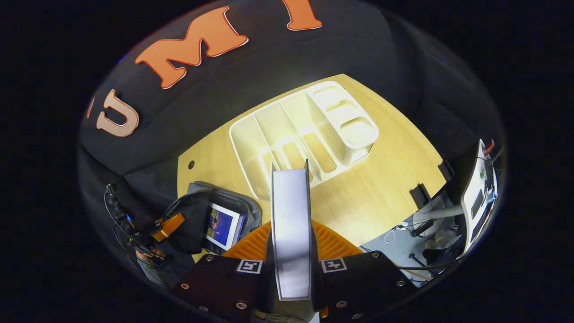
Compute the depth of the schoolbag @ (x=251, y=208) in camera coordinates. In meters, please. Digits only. 0.434
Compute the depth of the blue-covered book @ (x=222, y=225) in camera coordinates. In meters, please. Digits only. 0.408
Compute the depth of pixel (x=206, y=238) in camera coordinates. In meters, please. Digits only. 0.410
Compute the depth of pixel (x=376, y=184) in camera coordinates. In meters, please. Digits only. 0.354
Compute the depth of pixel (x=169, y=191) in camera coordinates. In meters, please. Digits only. 0.754
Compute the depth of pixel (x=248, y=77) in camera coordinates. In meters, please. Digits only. 0.469
